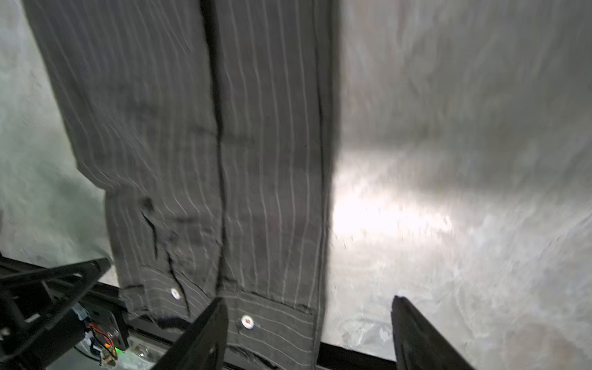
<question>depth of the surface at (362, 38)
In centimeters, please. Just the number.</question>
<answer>13.3</answer>
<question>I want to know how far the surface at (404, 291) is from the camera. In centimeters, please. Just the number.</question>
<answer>16.9</answer>
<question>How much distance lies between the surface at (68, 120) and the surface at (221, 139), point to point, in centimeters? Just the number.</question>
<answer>20.3</answer>
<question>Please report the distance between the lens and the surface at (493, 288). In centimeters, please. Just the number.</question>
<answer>14.4</answer>
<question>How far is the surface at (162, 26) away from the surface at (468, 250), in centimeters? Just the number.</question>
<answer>24.5</answer>
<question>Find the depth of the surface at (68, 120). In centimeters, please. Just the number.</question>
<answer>25.7</answer>
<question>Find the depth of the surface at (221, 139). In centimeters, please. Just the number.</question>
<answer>18.0</answer>
